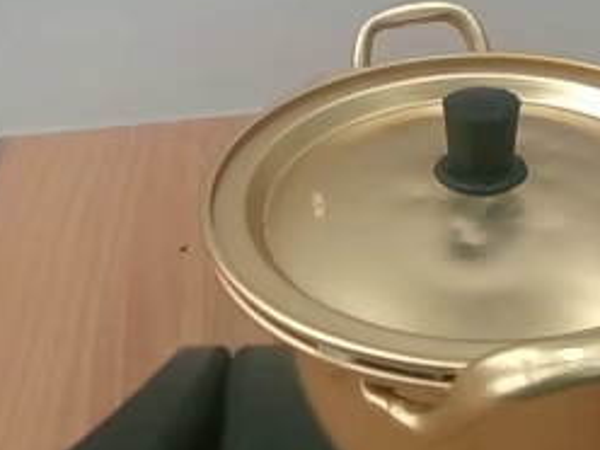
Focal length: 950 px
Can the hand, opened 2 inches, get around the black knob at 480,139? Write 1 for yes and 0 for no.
1
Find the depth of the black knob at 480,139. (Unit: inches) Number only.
10.8
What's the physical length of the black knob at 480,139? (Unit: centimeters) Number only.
3.2
